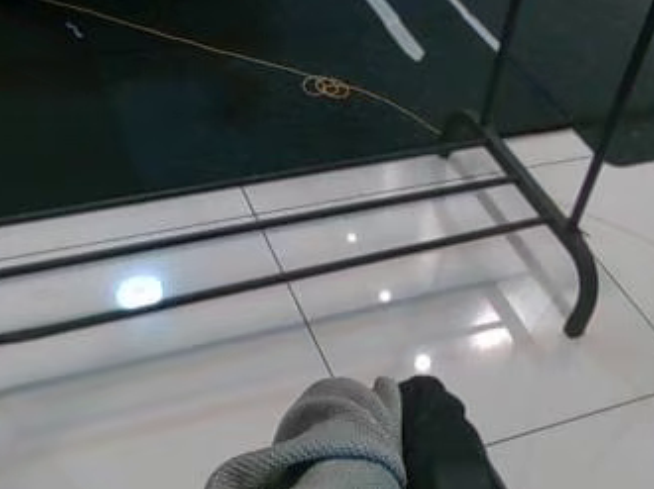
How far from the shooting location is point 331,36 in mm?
1771

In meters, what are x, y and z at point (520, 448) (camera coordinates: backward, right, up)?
(-1.083, 0.269, -0.282)

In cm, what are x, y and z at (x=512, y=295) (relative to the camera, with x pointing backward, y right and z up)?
(-129.0, 30.2, -8.4)

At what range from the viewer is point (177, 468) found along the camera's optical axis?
0.998 metres

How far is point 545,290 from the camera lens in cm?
130.9

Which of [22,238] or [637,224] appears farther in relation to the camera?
[637,224]

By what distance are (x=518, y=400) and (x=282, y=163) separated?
60.3cm

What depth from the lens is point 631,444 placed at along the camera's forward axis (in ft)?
3.647

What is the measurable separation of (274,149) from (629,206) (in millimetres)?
668

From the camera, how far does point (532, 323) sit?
125.2cm

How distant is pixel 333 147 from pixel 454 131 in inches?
8.85

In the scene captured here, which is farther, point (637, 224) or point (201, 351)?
point (637, 224)

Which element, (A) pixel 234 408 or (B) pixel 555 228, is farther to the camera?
(B) pixel 555 228

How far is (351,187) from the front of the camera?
1434 millimetres

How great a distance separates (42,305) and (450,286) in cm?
63.0

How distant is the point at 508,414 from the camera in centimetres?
112.1

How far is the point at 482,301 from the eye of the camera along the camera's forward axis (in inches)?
50.17

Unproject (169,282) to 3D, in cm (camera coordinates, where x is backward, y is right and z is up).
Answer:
(-122.3, -23.9, -5.8)

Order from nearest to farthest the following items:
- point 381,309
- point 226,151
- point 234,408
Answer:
point 234,408 → point 381,309 → point 226,151

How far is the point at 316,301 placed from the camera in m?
1.231

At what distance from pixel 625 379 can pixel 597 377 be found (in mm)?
45

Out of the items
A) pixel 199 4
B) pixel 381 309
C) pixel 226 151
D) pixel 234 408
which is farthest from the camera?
pixel 199 4

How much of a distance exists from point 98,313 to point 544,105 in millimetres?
1051
